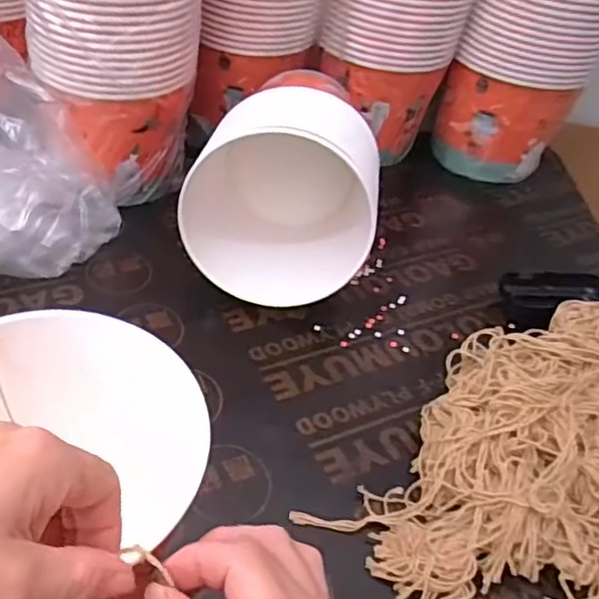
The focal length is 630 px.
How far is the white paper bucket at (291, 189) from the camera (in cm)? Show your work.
Edges: (277, 75), (277, 308)
True span ≈ 21.9 cm
Apparent span = 308 − 75 = 233 px
Distance = focal length × true span / apparent span = 630 × 21.9 / 233 = 59.2 cm
